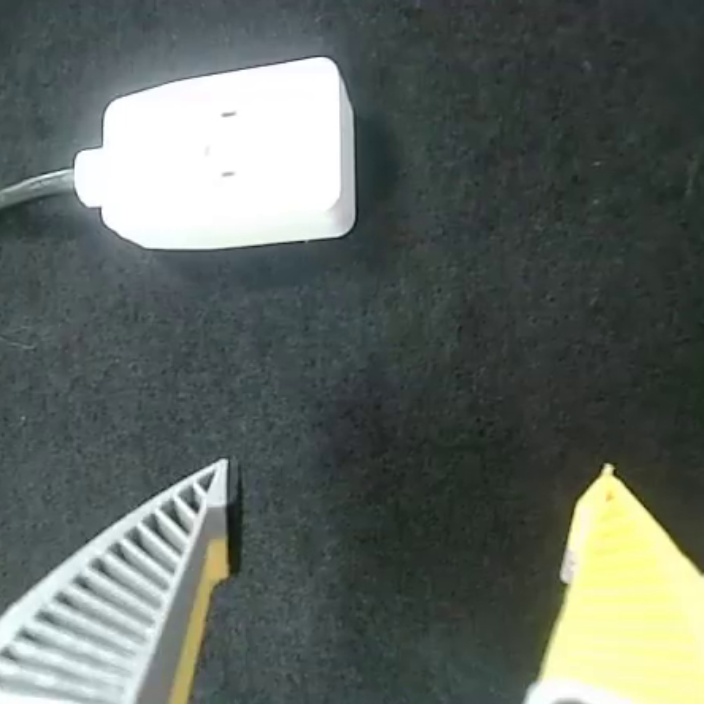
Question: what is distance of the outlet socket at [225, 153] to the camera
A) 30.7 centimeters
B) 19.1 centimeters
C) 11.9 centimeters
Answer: C

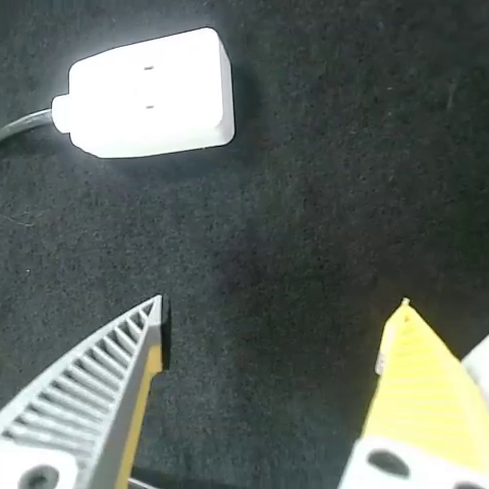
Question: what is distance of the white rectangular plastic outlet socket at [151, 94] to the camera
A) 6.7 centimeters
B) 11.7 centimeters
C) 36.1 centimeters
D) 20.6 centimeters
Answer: B

